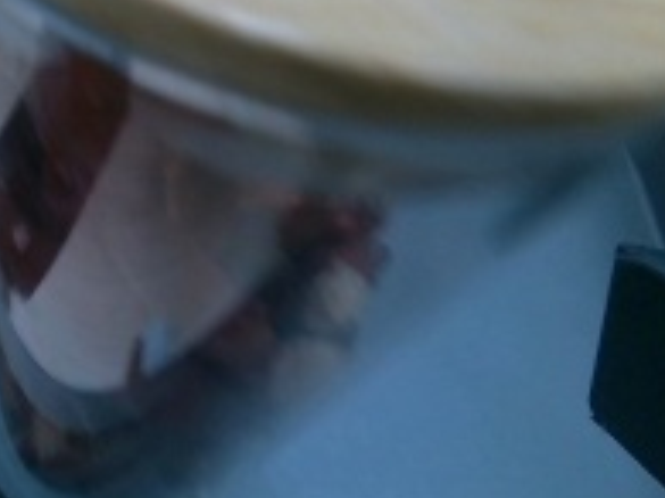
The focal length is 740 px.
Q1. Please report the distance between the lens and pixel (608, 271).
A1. Pixel (608, 271) appears at a camera distance of 245 mm.

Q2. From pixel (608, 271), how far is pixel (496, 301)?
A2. The Euclidean distance from pixel (608, 271) to pixel (496, 301) measures 43 mm.

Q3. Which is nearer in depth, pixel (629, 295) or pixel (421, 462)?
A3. Between pixel (421, 462) and pixel (629, 295), the nearer to the camera turns out to be pixel (629, 295).

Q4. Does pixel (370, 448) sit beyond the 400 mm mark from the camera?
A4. Nope.

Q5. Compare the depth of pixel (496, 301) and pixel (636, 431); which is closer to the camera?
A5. Looking at pixel (496, 301) and pixel (636, 431), what sits nearer the lens is pixel (636, 431).

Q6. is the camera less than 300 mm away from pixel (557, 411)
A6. Yep.

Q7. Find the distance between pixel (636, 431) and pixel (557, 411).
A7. In the real scene, pixel (636, 431) and pixel (557, 411) are separated by 127 mm, point to point.

